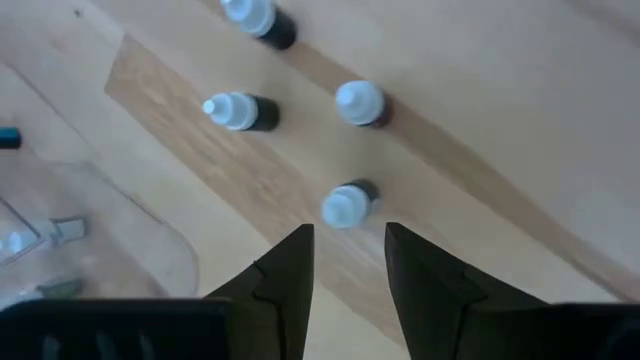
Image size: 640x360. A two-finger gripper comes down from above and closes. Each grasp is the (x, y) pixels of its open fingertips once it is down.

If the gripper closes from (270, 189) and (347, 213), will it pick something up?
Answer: No

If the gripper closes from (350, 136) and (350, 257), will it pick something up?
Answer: Yes

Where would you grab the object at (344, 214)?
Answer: [[340, 163], [380, 235]]

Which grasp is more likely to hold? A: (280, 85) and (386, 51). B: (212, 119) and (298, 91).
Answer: B

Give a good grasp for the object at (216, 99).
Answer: [[249, 150], [259, 77]]

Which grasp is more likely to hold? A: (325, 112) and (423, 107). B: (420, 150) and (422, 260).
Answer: A

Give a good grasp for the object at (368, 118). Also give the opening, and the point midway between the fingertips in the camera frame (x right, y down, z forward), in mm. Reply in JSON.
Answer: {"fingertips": [[353, 146], [391, 69]], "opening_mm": 40, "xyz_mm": [24, -35, 154]}

